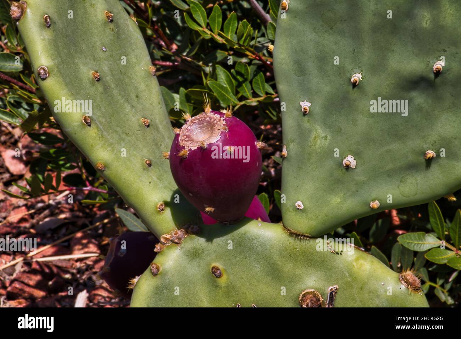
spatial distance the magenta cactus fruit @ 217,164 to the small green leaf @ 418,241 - 0.172 metres
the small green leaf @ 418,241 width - 0.012 metres
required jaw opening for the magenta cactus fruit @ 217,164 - 0.048 metres
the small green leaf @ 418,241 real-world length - 0.028 metres
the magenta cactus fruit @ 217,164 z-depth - 0.383 metres
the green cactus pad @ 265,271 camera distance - 0.403 metres
